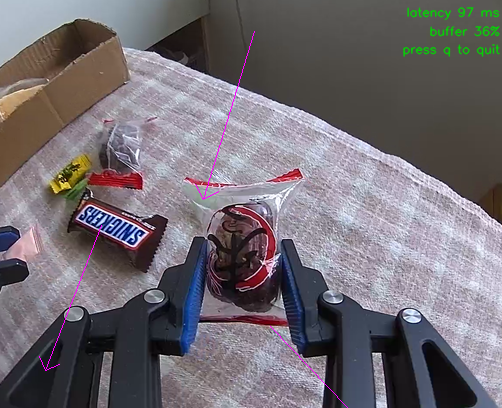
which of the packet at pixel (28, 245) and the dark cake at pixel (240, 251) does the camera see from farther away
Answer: the packet
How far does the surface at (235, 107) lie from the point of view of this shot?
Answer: roughly 24.7 centimetres
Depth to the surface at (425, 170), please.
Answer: roughly 61.4 centimetres
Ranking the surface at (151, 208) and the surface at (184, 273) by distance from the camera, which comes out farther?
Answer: the surface at (151, 208)
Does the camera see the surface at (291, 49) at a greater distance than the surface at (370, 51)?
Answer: yes
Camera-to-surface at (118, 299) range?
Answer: roughly 16.1 centimetres
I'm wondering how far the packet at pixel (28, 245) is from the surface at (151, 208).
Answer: roughly 9.8 centimetres
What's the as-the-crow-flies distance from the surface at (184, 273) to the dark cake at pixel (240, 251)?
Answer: roughly 2.2 centimetres
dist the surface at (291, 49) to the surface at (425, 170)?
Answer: roughly 47.5 centimetres
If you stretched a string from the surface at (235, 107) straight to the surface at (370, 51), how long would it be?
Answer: roughly 42.4 centimetres
